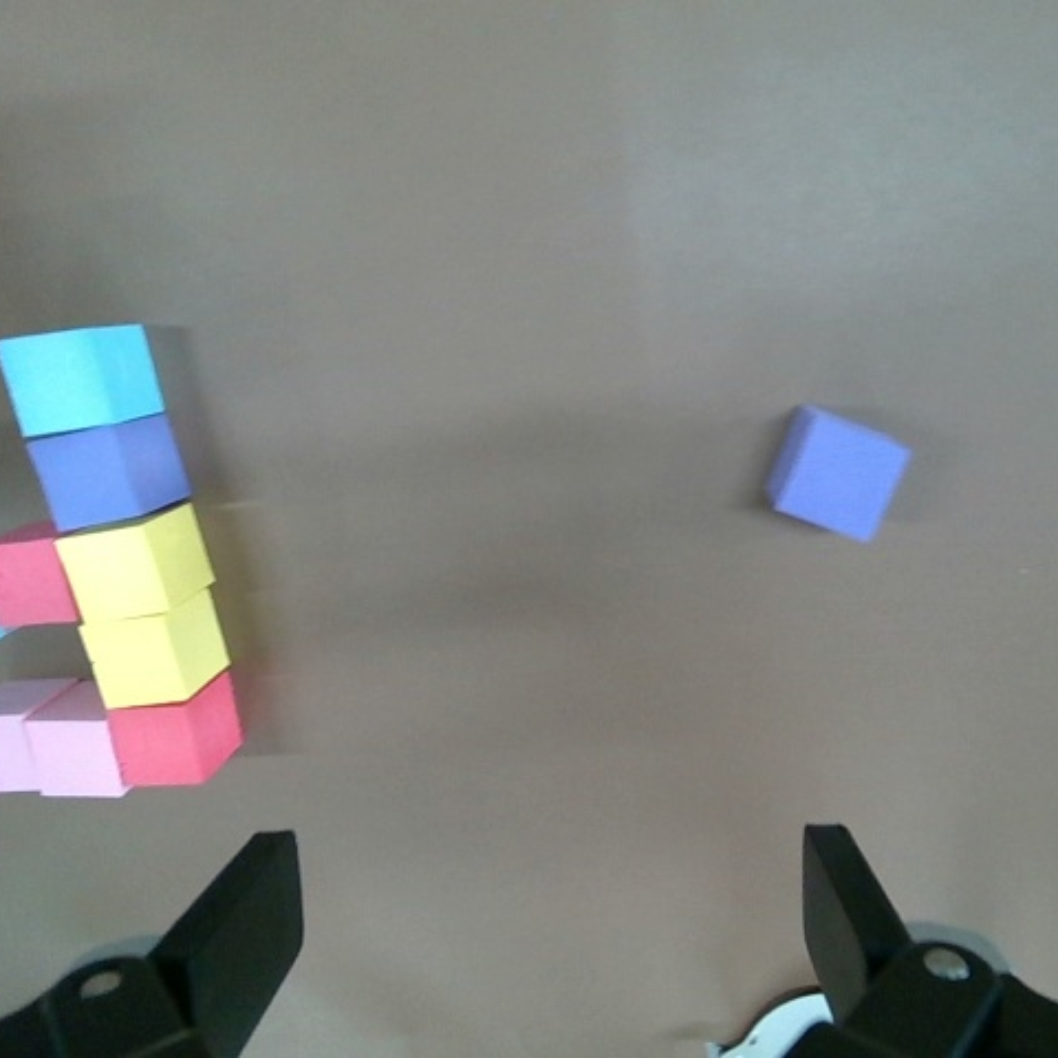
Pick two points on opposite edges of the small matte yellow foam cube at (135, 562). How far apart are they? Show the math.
Real size ~ 6.3 cm
Opposite edges: (124, 522), (149, 614)
Size in pixels = sqrt((149 - 124)**2 + (614 - 522)**2) = 95 px
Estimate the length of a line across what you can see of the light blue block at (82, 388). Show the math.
Real size ~ 5.7 cm
Opposite edges: (73, 332), (88, 426)
Size in pixels = sqrt((88 - 73)**2 + (426 - 332)**2) = 95 px
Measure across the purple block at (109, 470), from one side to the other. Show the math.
Real size ~ 5.9 cm
Opposite edges: (101, 428), (119, 518)
Size in pixels = sqrt((119 - 101)**2 + (518 - 428)**2) = 92 px
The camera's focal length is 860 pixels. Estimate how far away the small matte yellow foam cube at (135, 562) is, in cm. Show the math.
Distance = focal length * real size / size in pixels = 860 * 6.3 / 95 = 57.0 cm
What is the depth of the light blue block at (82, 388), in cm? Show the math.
Distance = focal length * real size / size in pixels = 860 * 5.7 / 95 = 51.6 cm
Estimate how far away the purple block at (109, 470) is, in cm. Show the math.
Distance = focal length * real size / size in pixels = 860 * 5.9 / 92 = 55.2 cm
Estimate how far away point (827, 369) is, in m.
0.542
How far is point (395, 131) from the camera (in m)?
0.524
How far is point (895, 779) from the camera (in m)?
0.617
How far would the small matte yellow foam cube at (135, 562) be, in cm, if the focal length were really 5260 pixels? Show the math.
Distance = focal length * real size / size in pixels = 5260 * 6.3 / 95 = 348.8 cm
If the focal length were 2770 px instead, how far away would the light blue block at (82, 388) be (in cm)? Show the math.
Distance = focal length * real size / size in pixels = 2770 * 5.7 / 95 = 166.2 cm
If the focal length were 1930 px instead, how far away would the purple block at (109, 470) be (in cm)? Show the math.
Distance = focal length * real size / size in pixels = 1930 * 5.9 / 92 = 123.8 cm
